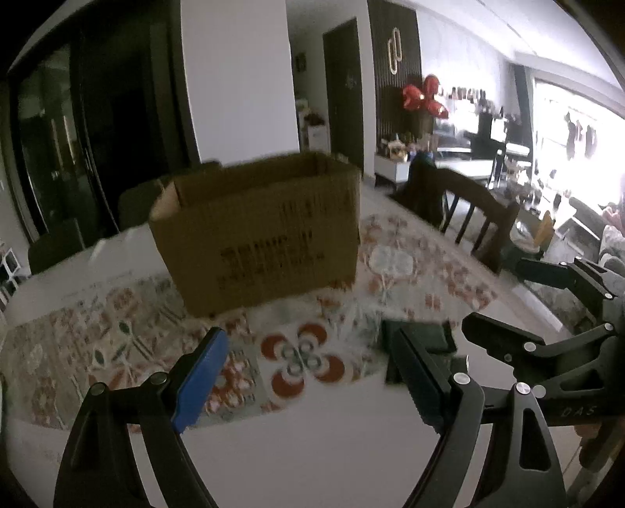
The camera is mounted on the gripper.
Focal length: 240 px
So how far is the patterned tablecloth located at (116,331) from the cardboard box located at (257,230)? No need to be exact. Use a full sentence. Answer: The distance separating the patterned tablecloth located at (116,331) and the cardboard box located at (257,230) is roughly 28 cm.
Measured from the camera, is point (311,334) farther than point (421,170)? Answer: no
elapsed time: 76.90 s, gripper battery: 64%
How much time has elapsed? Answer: The elapsed time is 76.90 s.
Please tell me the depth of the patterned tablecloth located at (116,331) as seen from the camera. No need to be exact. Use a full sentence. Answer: From where the picture was taken, the patterned tablecloth located at (116,331) is about 27 cm away.
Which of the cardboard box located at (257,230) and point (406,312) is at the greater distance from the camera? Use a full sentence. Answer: In terms of distance to the camera, between the cardboard box located at (257,230) and point (406,312) the larger belongs to point (406,312).
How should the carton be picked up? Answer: Grip one of its upper edges gently so the cardboard doesn't crumple.
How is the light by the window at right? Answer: Very bright and overexposed.
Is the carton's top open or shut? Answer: It's open.
